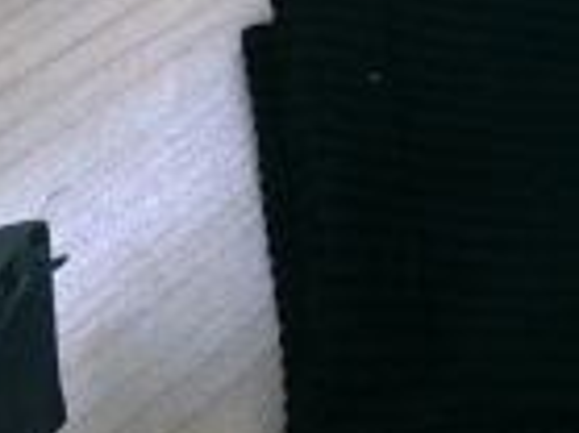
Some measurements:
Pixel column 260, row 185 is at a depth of 15cm.
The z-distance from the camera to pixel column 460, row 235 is 15cm.
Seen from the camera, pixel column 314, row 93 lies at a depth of 15cm.
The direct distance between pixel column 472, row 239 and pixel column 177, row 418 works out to 6cm.
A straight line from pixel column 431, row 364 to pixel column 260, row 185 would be 4cm long.
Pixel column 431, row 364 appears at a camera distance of 14cm.
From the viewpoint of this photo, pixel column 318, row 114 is 15cm away.
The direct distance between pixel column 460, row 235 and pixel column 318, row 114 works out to 3cm.
